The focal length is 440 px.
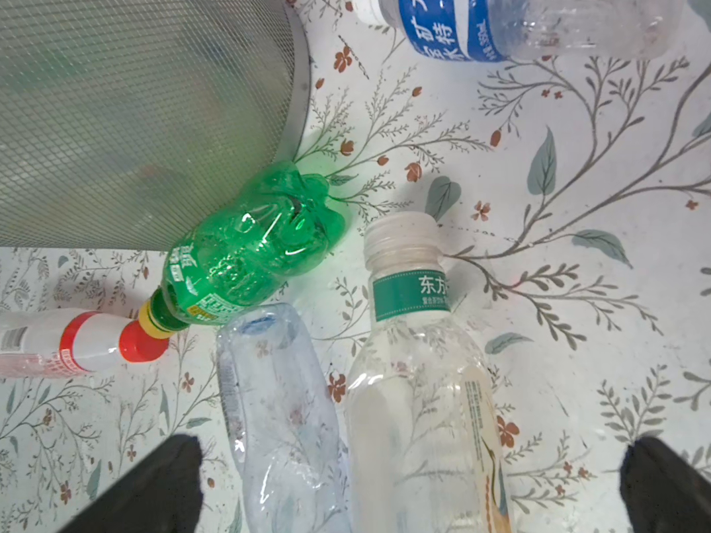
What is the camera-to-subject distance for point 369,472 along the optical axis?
0.198m

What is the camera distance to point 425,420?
0.624 feet

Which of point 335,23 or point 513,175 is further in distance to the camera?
point 335,23

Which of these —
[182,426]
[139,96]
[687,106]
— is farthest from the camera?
[182,426]

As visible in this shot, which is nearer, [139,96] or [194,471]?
[194,471]

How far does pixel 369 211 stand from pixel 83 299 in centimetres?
35.9

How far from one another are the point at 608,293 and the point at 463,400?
0.262 feet

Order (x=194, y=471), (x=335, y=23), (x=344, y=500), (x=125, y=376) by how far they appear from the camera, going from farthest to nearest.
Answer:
(x=125, y=376)
(x=335, y=23)
(x=344, y=500)
(x=194, y=471)

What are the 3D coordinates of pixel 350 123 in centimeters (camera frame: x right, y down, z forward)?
(-0.2, -9.0, 29.2)

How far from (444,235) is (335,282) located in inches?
3.23

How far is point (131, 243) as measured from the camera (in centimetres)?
31.0

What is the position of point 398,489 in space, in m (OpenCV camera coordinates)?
(0.019, 0.083, 0.189)

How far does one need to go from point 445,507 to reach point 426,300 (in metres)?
0.078

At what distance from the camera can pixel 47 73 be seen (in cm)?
20.8

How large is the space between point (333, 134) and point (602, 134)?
0.568 ft

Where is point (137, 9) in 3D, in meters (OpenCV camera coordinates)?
(-0.104, -0.117, 0.220)

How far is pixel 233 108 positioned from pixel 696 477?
27.4 cm

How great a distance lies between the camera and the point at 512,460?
8.50 inches

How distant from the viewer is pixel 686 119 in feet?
0.567

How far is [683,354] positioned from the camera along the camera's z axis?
0.172m

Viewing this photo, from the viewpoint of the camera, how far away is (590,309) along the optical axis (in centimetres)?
19.5

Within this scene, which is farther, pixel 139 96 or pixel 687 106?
pixel 139 96

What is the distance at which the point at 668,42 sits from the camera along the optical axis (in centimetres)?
16.6
